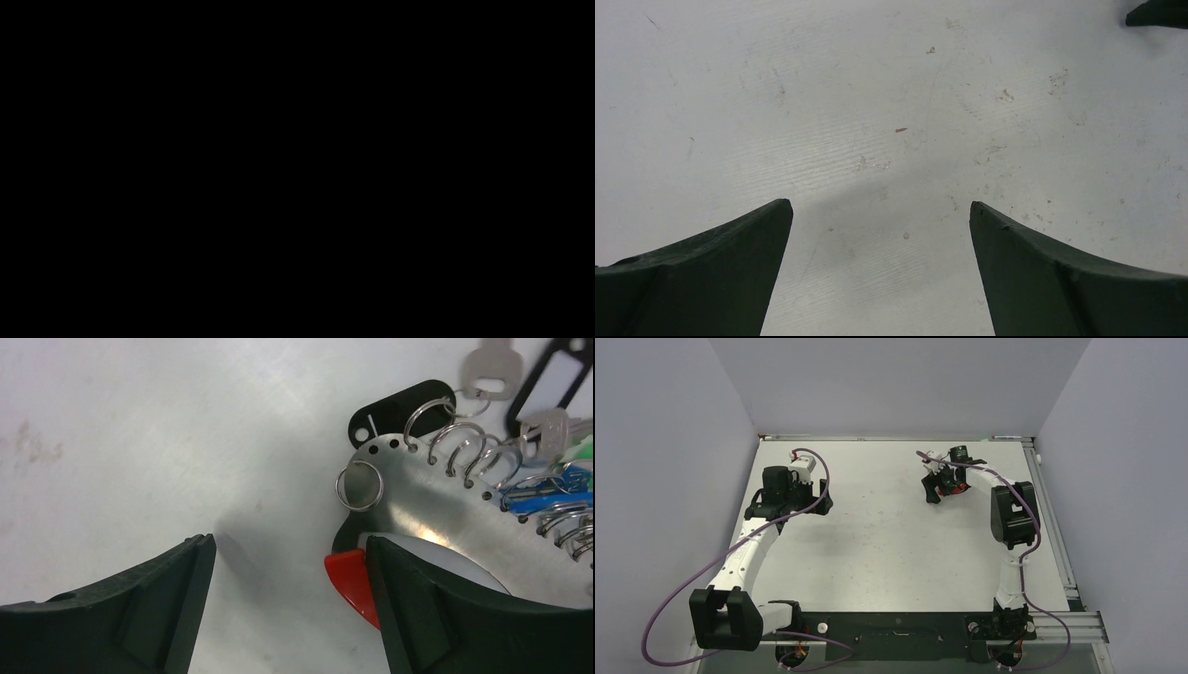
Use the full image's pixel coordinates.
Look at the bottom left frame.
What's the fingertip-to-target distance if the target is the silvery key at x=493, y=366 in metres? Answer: About 0.119 meters
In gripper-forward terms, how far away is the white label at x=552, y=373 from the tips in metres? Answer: About 0.042 meters
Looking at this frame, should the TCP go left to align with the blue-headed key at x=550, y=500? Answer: No
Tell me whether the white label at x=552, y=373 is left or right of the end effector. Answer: Right
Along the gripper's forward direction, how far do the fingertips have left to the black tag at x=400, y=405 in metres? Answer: About 0.039 meters
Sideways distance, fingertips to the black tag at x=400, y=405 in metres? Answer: Right by 0.050 meters
